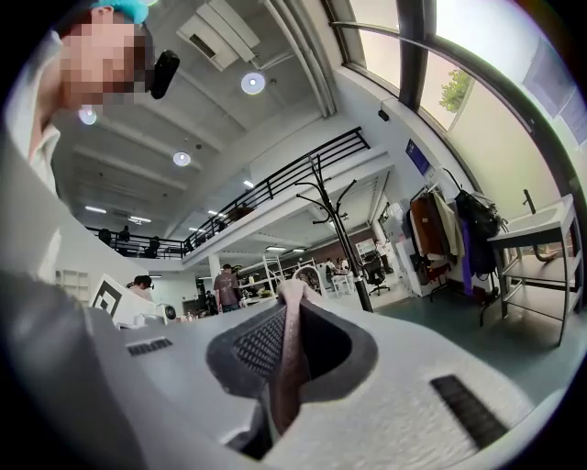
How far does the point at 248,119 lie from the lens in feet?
11.921

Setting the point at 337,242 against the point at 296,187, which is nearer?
the point at 296,187

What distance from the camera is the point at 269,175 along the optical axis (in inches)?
143.88

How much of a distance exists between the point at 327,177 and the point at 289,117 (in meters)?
2.734

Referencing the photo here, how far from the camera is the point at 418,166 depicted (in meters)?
1.395

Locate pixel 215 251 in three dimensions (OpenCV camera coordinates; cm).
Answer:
(-243.0, 63.2, 390.7)

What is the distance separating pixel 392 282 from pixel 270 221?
14.553ft

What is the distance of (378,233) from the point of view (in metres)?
5.190

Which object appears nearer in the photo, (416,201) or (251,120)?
(416,201)

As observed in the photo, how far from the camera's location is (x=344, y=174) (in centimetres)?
246.6

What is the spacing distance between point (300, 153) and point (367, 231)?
13.863ft

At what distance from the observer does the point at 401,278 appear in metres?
3.521

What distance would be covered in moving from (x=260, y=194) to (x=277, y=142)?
1636 millimetres

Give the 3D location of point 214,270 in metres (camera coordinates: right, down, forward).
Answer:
(-2.512, 1.250, 3.923)

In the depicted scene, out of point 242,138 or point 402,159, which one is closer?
point 402,159

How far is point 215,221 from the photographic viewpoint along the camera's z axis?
4.472 meters

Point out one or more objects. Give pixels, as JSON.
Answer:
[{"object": "cap", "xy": [134, 10]}]

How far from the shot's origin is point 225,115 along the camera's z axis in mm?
3274
